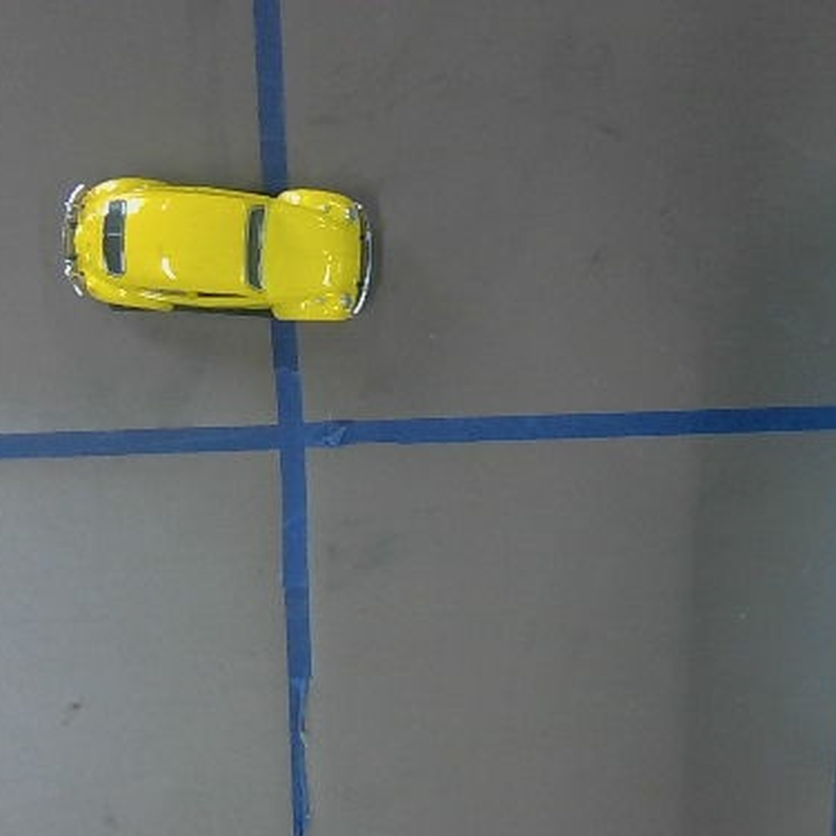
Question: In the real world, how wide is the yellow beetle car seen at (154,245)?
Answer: About 4.3 centimeters

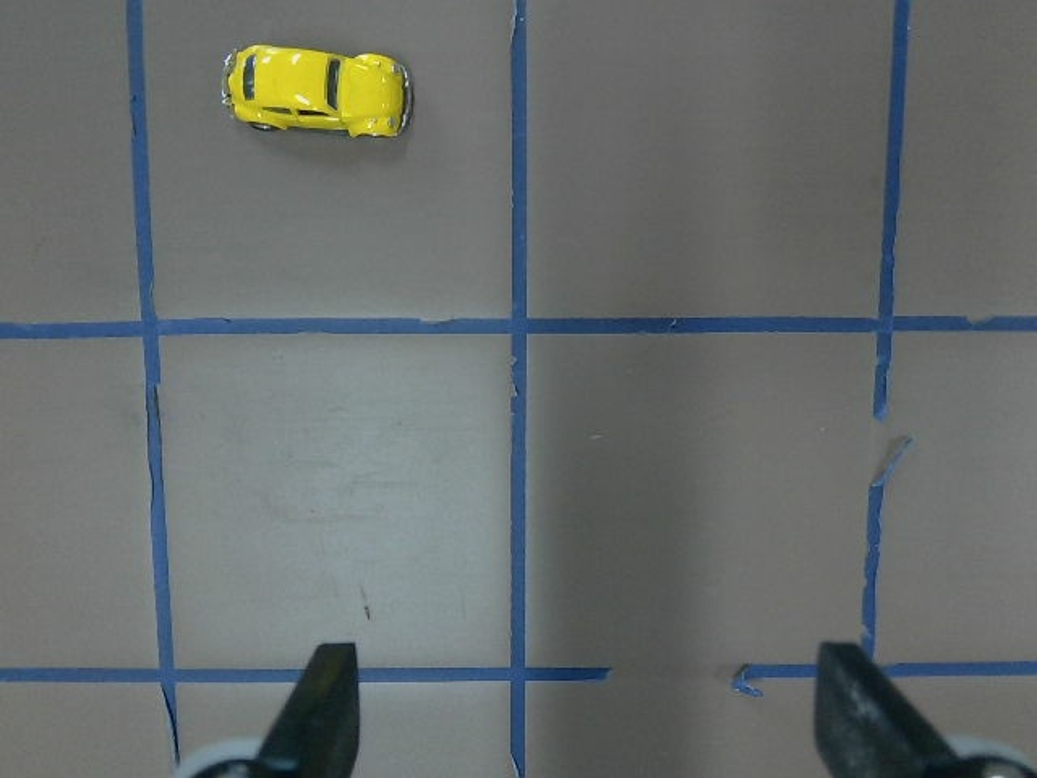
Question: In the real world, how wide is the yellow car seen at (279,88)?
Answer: About 4.4 centimeters

